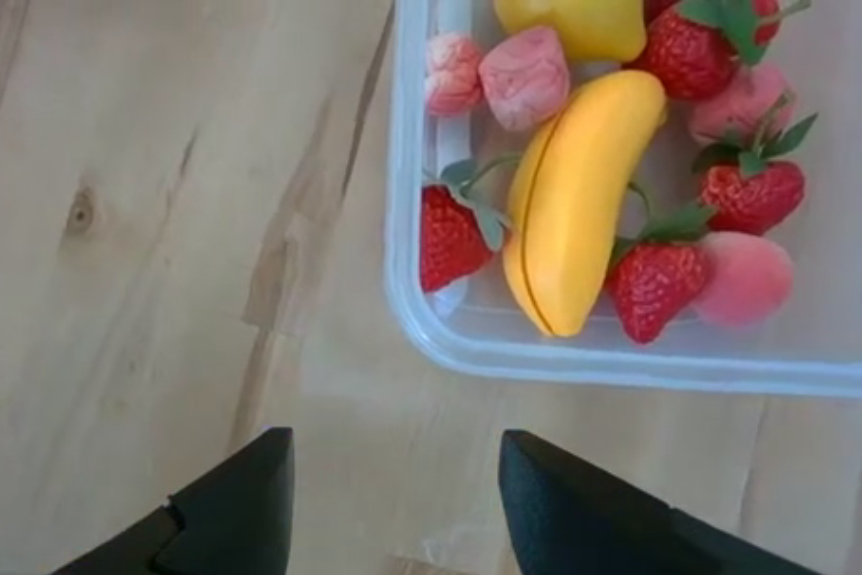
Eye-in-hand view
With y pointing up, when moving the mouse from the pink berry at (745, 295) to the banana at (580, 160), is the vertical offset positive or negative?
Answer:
Positive.
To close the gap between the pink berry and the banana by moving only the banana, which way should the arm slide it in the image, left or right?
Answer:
Right.
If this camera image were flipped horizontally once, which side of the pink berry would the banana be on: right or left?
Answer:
Right.
